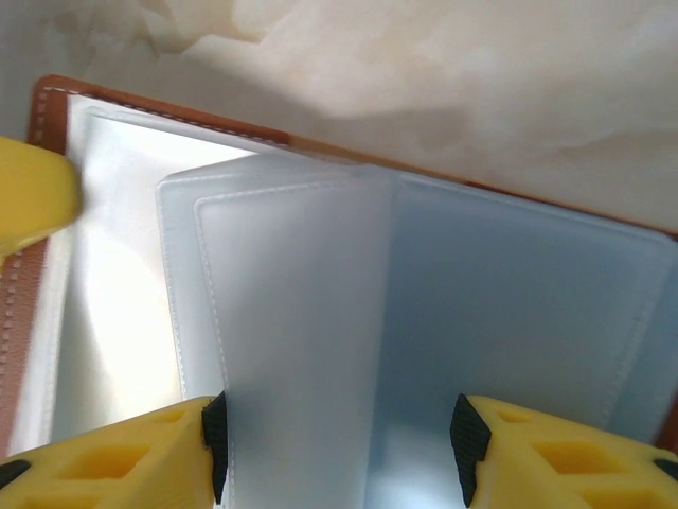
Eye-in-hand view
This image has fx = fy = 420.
* **the surface at column 184, row 444 distance from the surface at column 262, row 134:** 0.077 meters
* **distance camera to the surface at column 542, row 401:** 0.098 meters
* **measured depth of the surface at column 277, row 217:** 0.113 meters
* **camera-to-surface at column 262, row 134 distance:** 0.112 meters
* **nearest to cam (the surface at column 112, row 160|the surface at column 460, row 19):** The surface at column 460, row 19
* **the surface at column 184, row 444 depth (from camera):** 0.071 meters
* **depth reading for the surface at column 78, row 408:** 0.143 meters
